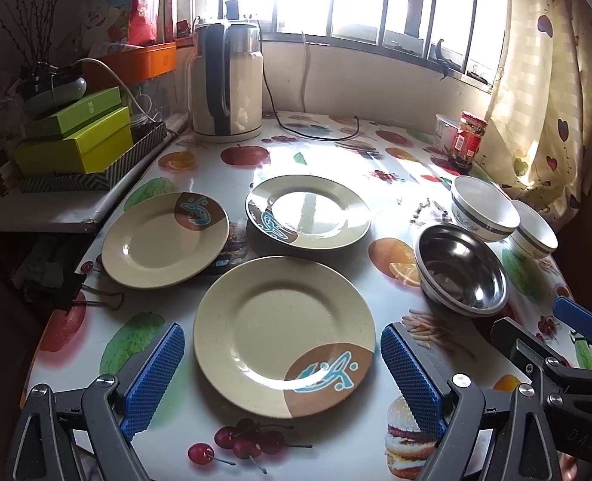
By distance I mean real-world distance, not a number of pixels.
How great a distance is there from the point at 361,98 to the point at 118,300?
71.8 cm

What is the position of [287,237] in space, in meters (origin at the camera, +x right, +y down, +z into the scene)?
(-0.008, -0.003, 0.271)

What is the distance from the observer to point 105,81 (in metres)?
0.360

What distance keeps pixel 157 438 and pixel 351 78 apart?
0.788 meters

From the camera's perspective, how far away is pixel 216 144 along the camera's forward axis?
1.524 ft

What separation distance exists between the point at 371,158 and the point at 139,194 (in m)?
0.405

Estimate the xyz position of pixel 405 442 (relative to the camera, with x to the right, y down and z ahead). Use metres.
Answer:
(0.087, 0.152, 0.146)

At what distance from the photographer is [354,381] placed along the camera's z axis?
0.174m

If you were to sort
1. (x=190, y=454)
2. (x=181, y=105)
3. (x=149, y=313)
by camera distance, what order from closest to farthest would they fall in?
(x=190, y=454) → (x=149, y=313) → (x=181, y=105)

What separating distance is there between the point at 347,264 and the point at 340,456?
0.186 m

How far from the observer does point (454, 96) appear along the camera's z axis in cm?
60.4

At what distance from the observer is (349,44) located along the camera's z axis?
541 mm

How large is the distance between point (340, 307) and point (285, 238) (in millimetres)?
88

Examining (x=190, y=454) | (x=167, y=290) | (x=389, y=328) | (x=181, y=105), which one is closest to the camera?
(x=389, y=328)

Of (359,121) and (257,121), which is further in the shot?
(359,121)

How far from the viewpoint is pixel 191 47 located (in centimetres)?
52.5

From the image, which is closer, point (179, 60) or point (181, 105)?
point (179, 60)

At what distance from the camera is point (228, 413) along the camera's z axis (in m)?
0.159

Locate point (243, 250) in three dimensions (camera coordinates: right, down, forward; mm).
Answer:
(-55, 10, 277)

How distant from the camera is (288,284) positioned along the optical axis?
24.3cm

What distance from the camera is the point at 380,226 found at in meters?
0.327

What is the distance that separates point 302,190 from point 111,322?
0.276 metres

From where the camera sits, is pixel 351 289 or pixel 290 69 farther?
pixel 290 69
